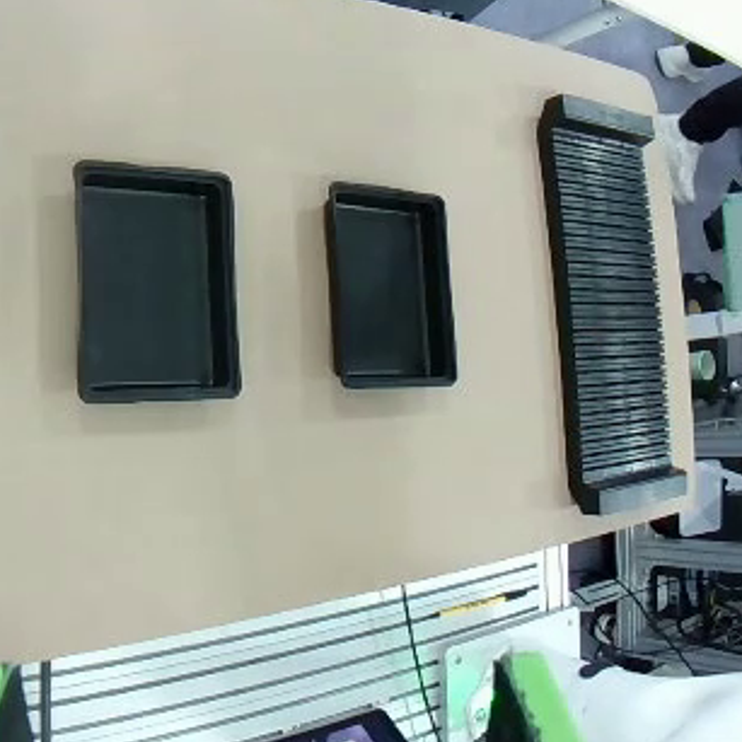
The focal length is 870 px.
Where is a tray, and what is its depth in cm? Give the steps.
Location: (153, 228)
Opposite edges: (82, 283), (234, 281)
Span in the image = sqrt((234 - 82)^2 + (283 - 281)^2) = 152 px
Physical span ≈ 12.8 cm
Depth = focal length * physical span / span in the image = 870 * 12.8 / 152 = 73.3 cm
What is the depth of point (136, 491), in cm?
70.3
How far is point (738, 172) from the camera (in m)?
2.81
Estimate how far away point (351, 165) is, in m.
0.81
